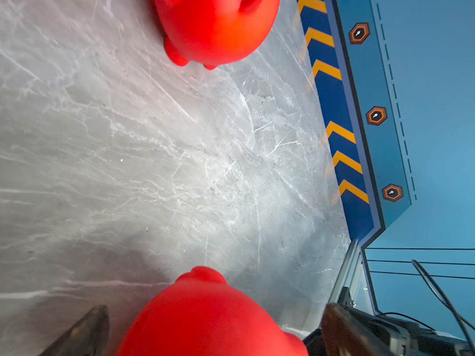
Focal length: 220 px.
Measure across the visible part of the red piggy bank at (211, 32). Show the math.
Physical size ≈ 9.0 cm
Opposite edges: (166, 32), (268, 32)
Size in pixels = 268 - 166 = 102 px
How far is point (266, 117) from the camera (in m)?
0.348
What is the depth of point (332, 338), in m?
0.091
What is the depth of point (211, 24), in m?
0.168
